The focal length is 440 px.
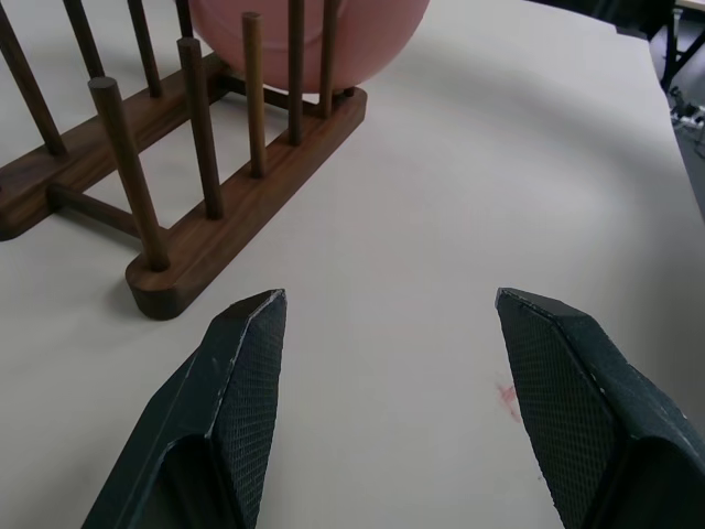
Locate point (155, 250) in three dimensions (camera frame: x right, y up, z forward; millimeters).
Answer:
(-80, 6, 175)

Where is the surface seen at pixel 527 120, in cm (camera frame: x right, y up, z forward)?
(13.7, 11.5, 34.0)

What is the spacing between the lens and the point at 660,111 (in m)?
0.383

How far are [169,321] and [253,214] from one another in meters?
0.065

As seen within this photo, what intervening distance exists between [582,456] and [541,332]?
2.2 cm

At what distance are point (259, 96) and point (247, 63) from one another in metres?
0.016

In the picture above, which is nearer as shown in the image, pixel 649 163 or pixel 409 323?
pixel 409 323

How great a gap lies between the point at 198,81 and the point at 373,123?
0.556 ft

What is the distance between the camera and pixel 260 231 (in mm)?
227

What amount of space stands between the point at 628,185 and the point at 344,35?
0.705 ft

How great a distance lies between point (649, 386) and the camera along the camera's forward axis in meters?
0.065

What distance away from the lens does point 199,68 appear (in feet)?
0.528

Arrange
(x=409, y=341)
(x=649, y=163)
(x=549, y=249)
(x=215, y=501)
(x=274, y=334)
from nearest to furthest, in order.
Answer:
(x=215, y=501) < (x=274, y=334) < (x=409, y=341) < (x=549, y=249) < (x=649, y=163)

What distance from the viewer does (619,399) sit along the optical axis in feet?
0.202

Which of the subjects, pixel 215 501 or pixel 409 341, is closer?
pixel 215 501

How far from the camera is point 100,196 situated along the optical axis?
0.742ft

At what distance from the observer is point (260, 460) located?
0.076 metres

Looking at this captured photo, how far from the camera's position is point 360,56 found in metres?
0.256

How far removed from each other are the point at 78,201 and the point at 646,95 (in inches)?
18.57

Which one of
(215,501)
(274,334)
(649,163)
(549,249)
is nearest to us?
(215,501)

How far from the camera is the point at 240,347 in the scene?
72 millimetres

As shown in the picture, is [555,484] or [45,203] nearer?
[555,484]

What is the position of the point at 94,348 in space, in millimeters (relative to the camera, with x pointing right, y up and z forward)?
(-102, -32, 169)
